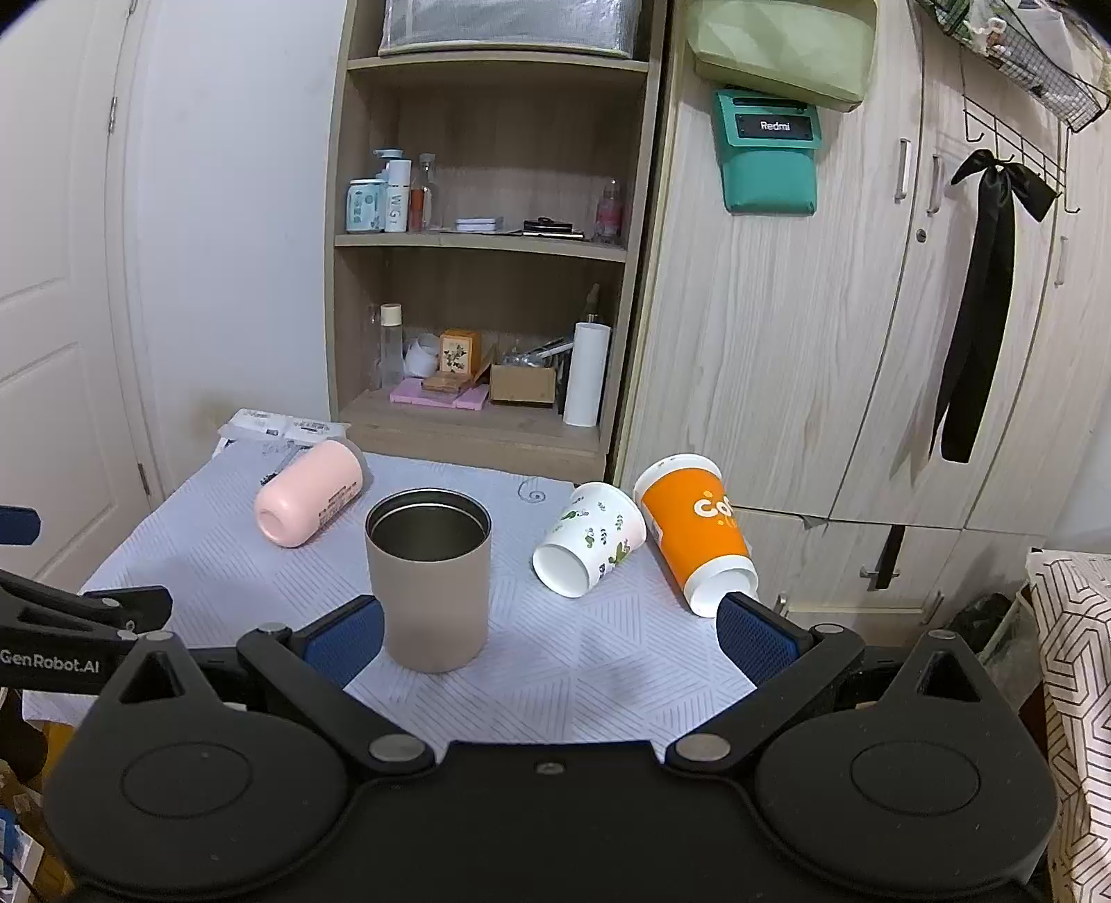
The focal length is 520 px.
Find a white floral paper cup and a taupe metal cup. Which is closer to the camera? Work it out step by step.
White floral paper cup: pixel (589, 539), depth: about 38.3 cm
Taupe metal cup: pixel (429, 577), depth: about 26.9 cm
Comparison: 26.9 < 38.3
Closer: taupe metal cup
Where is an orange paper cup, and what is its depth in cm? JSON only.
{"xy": [696, 530], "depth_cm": 39.9}
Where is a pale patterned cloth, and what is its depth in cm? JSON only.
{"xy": [591, 660], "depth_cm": 34.4}
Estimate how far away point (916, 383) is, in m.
0.66
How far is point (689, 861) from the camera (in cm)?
3.9
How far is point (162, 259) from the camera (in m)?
1.01
